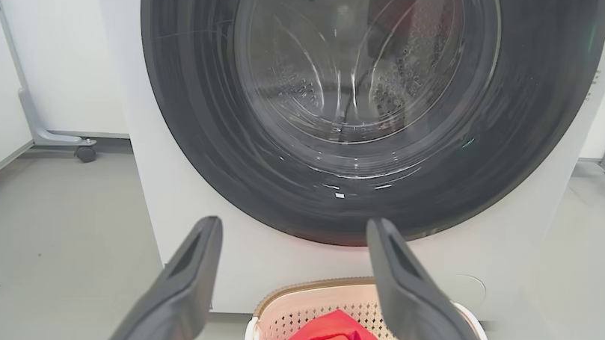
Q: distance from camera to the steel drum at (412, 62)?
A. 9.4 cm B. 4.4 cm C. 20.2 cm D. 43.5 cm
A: D
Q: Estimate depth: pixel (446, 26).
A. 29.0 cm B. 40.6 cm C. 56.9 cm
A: B
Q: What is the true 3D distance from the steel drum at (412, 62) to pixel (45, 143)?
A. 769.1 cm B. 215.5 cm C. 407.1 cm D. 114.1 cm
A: D
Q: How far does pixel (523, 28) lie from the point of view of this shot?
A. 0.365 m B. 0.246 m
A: A
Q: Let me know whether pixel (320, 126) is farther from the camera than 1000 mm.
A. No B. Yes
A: A
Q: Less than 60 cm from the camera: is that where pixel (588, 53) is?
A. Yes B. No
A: A
